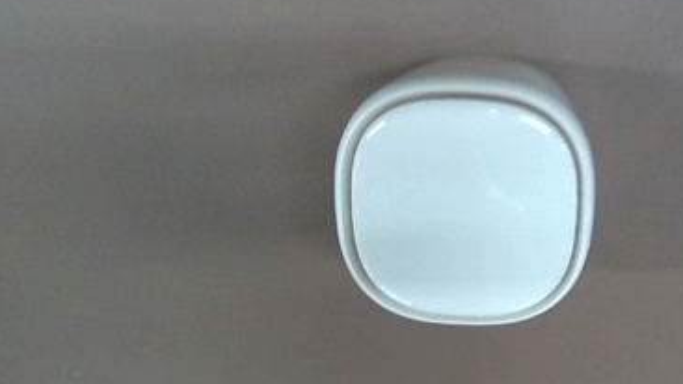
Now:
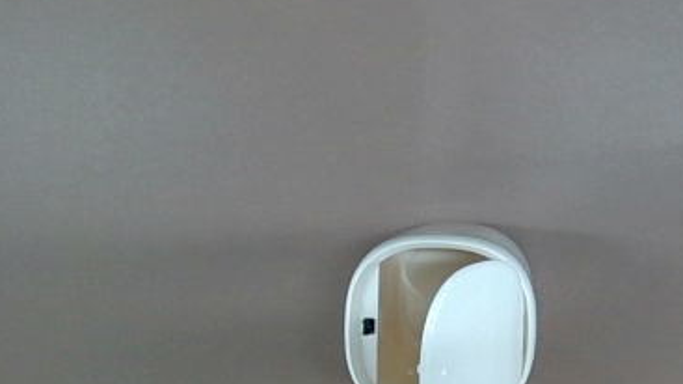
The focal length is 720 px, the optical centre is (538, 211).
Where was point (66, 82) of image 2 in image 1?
out of view
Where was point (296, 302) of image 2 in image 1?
[276, 157]
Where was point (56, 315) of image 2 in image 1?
out of view
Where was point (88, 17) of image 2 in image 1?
out of view
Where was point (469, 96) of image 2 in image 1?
out of view
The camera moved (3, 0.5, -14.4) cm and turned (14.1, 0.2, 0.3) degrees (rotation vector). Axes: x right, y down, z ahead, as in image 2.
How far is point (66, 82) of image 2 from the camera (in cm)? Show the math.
Match in image 1: out of view, so can't triangulate
Depth by eye ≈ 61.9 cm
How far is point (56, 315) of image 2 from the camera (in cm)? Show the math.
Match in image 1: out of view, so can't triangulate
Depth by eye ≈ 63.7 cm
